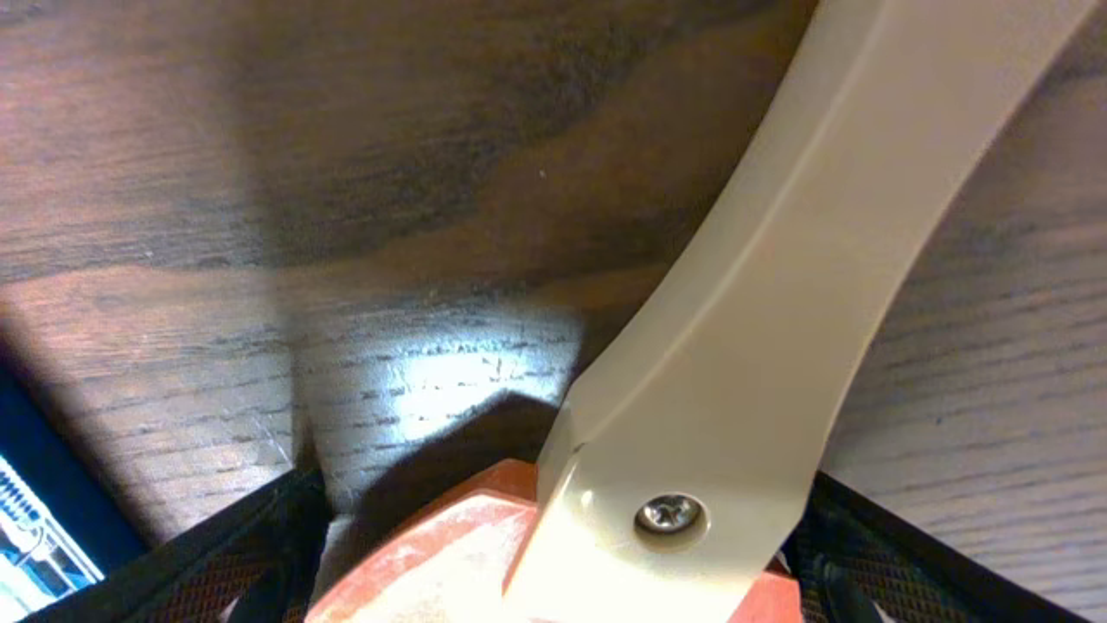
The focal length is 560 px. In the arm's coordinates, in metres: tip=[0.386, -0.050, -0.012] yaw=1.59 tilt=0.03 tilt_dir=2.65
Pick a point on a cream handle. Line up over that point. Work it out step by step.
Cream handle: pixel (701, 407)
Where the gripper would land: (547, 515)
Error right in the picture ≈ 0.020 m
Error up in the picture ≈ 0.030 m
Picture right, in the arm's axes = (cos(yaw), sin(yaw)) = (cos(1.59), sin(1.59)) = (-0.019, 1.000)
Picture up, in the arm's axes = (-sin(yaw), cos(yaw)) = (-1.000, -0.019)
Move = error right × picture right + error up × picture up = 0.020 × (-0.019, 1.000) + 0.030 × (-1.000, -0.019) = (-0.030, 0.019) m
New position = tip + move = (0.386, -0.050) + (-0.030, 0.019) = (0.356, -0.031) m
Length of the move = √((-0.030)² + 0.019²) = 0.036 m
Already lined up (within 0.02 m)? 0.036 ≥ 0.02, so no
